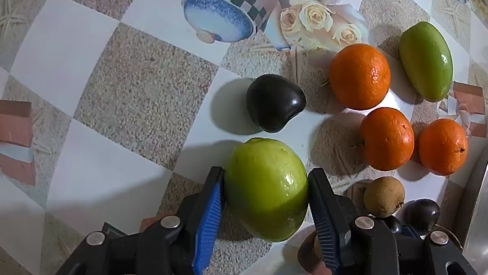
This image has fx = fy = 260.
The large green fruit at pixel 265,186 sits four inches from the camera.
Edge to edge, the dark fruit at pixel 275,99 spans one inch.
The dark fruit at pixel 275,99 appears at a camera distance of five inches.
